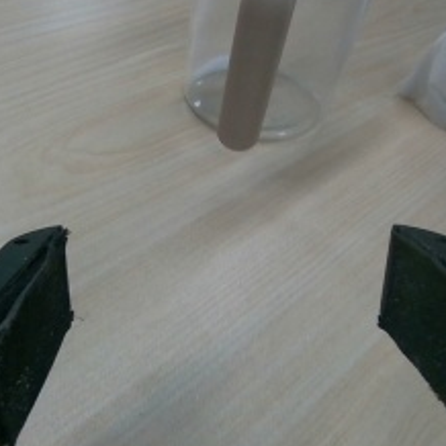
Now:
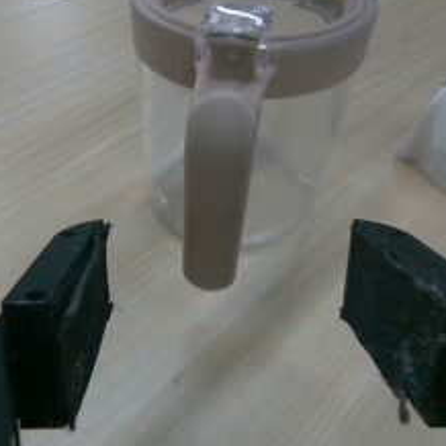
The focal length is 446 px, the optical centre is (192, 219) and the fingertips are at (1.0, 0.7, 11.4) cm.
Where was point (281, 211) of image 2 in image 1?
[297, 118]
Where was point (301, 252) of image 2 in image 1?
[310, 149]
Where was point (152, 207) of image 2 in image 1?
[187, 104]
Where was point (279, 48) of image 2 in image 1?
out of view
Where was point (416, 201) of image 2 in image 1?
[409, 127]
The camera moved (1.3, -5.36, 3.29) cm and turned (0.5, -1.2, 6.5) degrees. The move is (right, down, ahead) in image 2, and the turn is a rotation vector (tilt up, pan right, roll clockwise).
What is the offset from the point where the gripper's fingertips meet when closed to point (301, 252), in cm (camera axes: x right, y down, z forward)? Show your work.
Same point in image 1: (310, 149)
Lens distortion: small
Without the rotation = (310, 149) rotated by (-0.5, 1.2, -6.5) degrees = (311, 139)
Shift in y = 139 - 252 = -113 px
Pixels from centre = 139 - 219 = -80 px
Depth = (focal length × move down - pixels from centre × move ahead) / shift = (446 × (-5.36) - (-80) × 3.29) / (-113) = (-2390.56 - (-263.2)) / (-113) = -2127.36 / (-113) = 18.8 cm
Right of the camera = (x - centre x) × depth / focal length = (301 - 192) × 18.8 / 446 = 4.6 cm
Down from the camera = (y - centre y) × depth / focal length = (252 - 219) × 18.8 / 446 = 1.4 cm
Offset = (right, down, depth) - fingertips = (4.6, 1.4, 18.8) - (1.0, 0.7, 11.4) = (3.6, 0.7, 7.4) cm
Would closing now pinch that exact spot? no
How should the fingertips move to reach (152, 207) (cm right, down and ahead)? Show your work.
Same point in image 1: (187, 104)
Lens distortion: small
Without the rotation = (187, 104) rotated by (-0.5, 1.2, -6.5) degrees = (184, 109)
Shift in y = 109 - 207 = -98 px
Pixels from centre = 109 - 219 = -110 px
Depth = (focal length × move down - pixels from centre × move ahead) / shift = (446 × (-5.36) - (-110) × 3.29) / (-98) = (-2390.56 - (-361.9)) / (-98) = -2028.66 / (-98) = 20.7 cm
Right of the camera = (x - centre x) × depth / focal length = (152 - 192) × 20.7 / 446 = -1.9 cm
Down from the camera = (y - centre y) × depth / focal length = (207 - 219) × 20.7 / 446 = -0.6 cm
Offset = (right, down, depth) - fingertips = (-1.9, -0.6, 20.7) - (1.0, 0.7, 11.4) = (-2.9, -1.3, 9.3) cm
Would closing now pinch that exact spot? no
